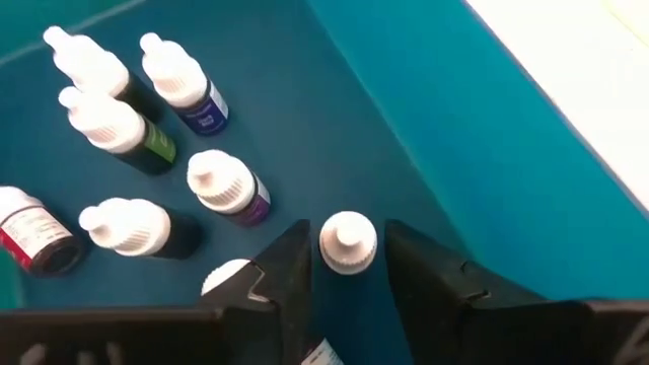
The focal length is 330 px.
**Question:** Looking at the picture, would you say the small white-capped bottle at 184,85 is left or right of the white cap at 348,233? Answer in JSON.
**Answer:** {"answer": "left"}

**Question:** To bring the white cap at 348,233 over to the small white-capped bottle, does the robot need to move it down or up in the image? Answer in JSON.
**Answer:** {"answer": "up"}

